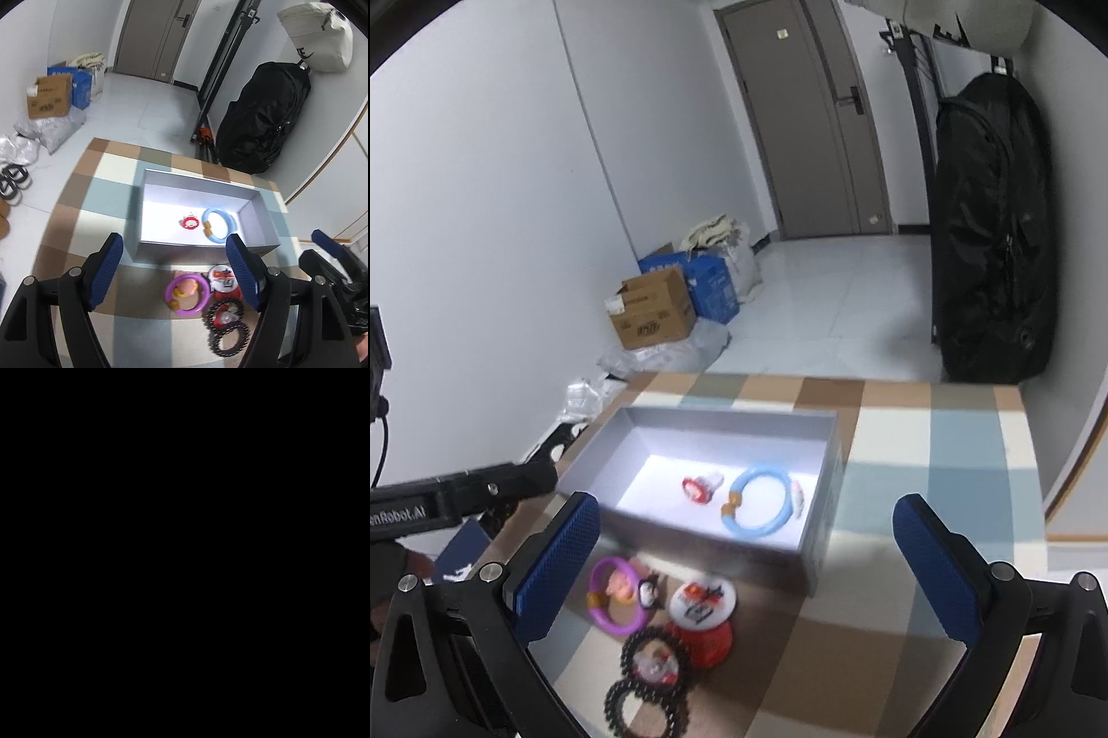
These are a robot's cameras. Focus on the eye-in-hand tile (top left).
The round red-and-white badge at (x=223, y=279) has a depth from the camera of 195 mm.
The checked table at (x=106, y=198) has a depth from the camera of 227 mm.
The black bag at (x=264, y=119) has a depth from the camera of 449 mm.
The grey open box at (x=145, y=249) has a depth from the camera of 154 mm.
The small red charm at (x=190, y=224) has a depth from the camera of 233 mm.
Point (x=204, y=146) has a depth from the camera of 1156 mm.
